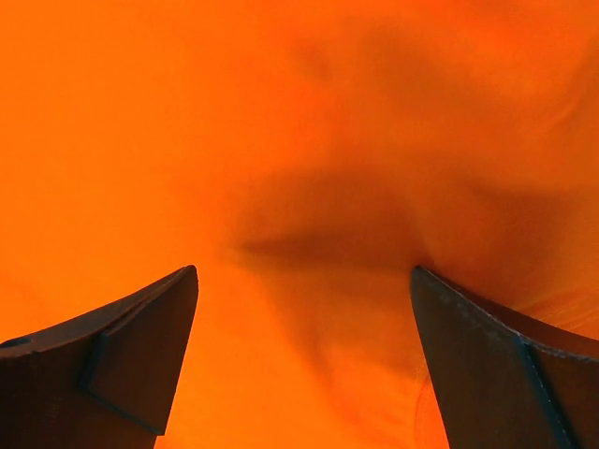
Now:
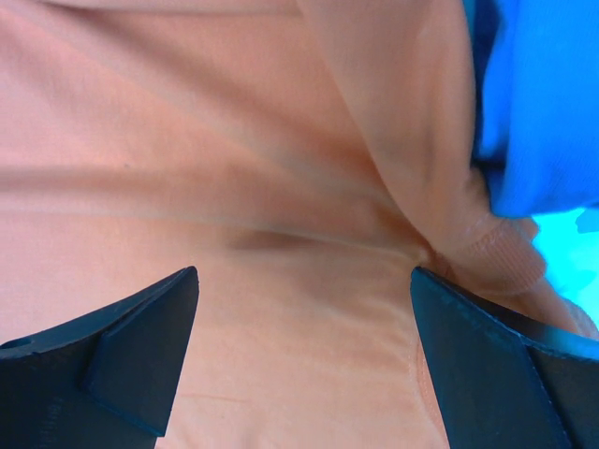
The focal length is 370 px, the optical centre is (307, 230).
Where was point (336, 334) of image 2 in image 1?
hidden
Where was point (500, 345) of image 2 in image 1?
on the gripper
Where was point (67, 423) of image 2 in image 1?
on the gripper
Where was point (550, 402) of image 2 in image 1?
on the gripper
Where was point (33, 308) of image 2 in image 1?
hidden
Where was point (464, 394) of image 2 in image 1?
on the gripper
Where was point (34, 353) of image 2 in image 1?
on the gripper
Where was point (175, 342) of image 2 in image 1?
on the gripper
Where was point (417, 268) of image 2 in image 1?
on the gripper
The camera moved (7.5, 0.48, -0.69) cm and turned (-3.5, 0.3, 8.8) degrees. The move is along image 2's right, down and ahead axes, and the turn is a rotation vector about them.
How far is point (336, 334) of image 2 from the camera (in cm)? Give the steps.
Match in image 1: hidden, so can't triangulate
Depth ≈ 17.8 cm
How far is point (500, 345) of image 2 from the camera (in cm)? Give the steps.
Match in image 1: it moves with the camera, so can't triangulate
Depth ≈ 8.1 cm
